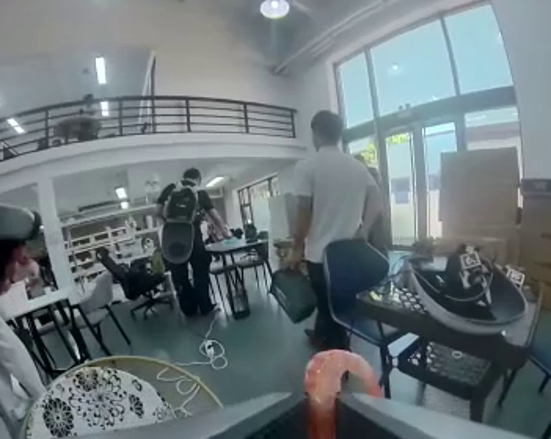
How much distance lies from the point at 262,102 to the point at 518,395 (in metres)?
6.431

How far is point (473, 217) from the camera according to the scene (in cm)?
182.2

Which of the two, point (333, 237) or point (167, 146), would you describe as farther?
point (167, 146)

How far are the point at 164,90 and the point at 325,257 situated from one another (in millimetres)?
5060

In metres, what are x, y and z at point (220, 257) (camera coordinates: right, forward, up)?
(-0.678, 2.900, -0.451)

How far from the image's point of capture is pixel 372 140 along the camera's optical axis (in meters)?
4.695

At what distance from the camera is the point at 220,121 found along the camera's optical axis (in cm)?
518.3

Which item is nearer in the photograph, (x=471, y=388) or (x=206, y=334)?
(x=471, y=388)

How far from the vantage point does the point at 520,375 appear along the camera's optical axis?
69.6 cm

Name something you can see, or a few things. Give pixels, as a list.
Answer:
- shrimp (324, 391)

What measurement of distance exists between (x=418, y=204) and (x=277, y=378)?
3941 millimetres

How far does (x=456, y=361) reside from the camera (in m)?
0.694

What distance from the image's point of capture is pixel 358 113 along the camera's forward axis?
4921 mm

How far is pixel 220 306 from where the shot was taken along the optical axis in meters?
2.803

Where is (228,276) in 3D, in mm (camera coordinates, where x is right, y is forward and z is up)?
(-560, 2718, -646)

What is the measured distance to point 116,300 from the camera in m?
3.719

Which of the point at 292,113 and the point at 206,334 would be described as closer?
the point at 206,334

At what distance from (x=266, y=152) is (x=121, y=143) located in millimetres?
2933
